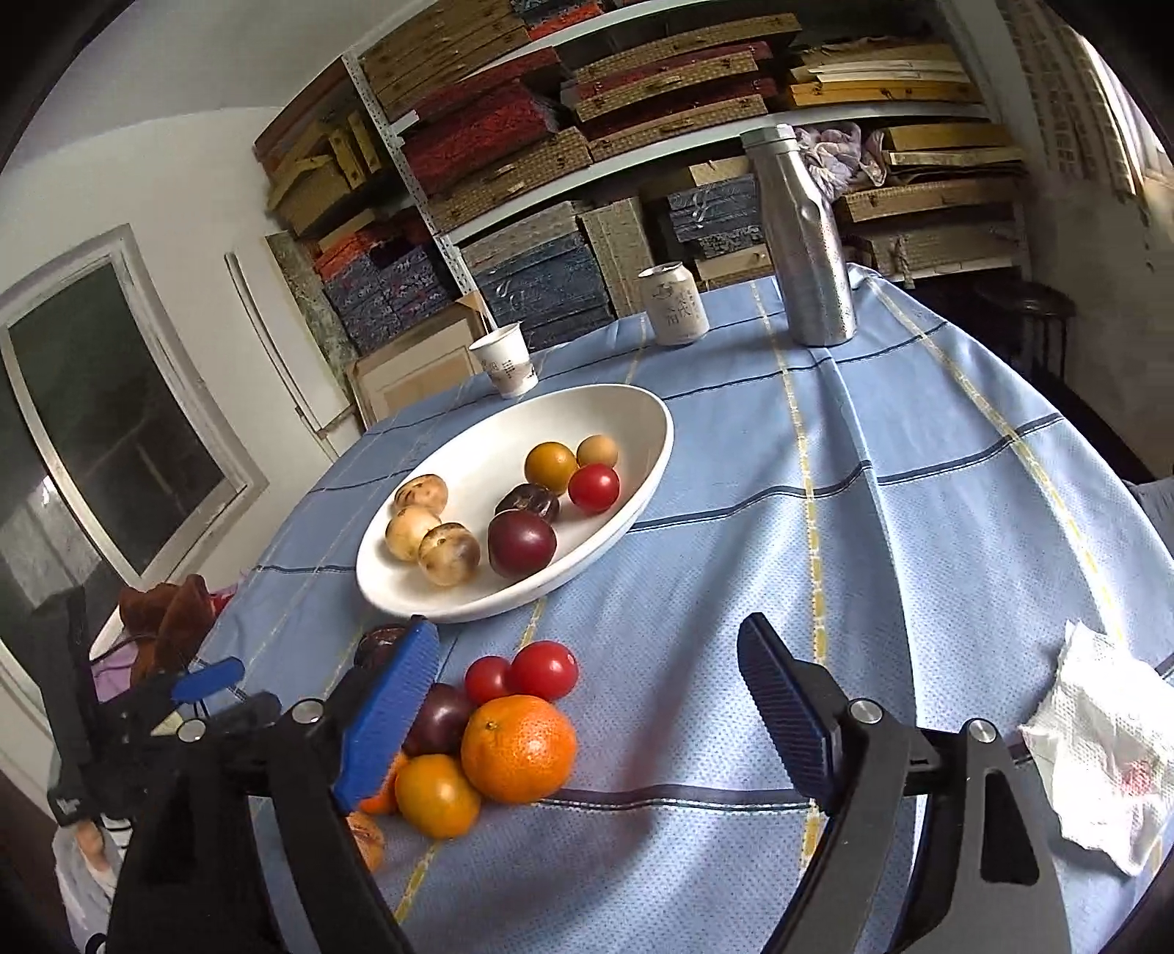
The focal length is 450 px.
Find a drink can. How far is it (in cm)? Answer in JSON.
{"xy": [671, 304], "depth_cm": 45.5}
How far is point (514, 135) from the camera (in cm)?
93.0
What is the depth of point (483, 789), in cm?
14.7
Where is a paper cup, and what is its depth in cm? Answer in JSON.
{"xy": [506, 361], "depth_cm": 54.7}
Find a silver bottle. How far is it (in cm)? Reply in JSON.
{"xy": [803, 235], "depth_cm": 30.7}
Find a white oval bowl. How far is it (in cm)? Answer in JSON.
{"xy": [624, 411], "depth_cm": 35.6}
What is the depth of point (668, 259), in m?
1.309
